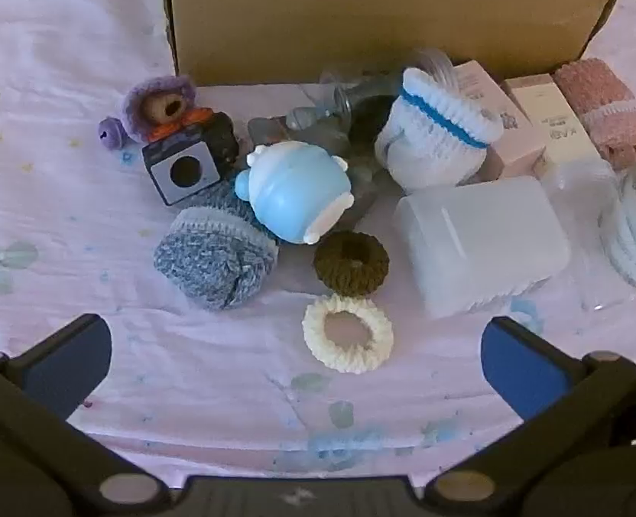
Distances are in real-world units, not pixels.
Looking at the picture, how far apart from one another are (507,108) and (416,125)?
0.106m

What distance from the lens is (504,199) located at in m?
0.299

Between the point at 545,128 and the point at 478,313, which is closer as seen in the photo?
the point at 478,313

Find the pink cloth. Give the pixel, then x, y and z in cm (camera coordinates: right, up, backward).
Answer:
[607,111], at (20.3, 9.6, -35.0)

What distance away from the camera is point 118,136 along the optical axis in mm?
321

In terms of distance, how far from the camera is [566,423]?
0.075 metres

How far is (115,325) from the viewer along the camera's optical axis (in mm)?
283

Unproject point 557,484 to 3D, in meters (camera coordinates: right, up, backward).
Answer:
(0.029, -0.028, -0.062)

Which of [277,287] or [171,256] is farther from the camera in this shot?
[277,287]

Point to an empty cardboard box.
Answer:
(381,8)

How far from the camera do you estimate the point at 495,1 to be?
1.017 ft

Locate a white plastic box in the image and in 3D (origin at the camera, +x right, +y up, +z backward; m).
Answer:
(480, 245), at (0.083, 0.005, -0.285)

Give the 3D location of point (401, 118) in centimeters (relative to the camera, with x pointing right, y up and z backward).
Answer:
(4.2, 6.9, -27.7)

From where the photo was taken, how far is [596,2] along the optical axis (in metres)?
0.318

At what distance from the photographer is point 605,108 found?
0.351m

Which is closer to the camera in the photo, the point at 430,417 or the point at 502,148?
the point at 430,417

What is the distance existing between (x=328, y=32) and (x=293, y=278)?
149 mm

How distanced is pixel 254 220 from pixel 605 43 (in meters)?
0.366

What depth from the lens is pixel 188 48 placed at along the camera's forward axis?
327 mm

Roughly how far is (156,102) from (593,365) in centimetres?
28.3

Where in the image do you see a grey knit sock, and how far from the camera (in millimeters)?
(216,257), 262 millimeters

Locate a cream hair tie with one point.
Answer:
[348,333]

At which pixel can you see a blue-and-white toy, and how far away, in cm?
(296, 192), 25.2 cm
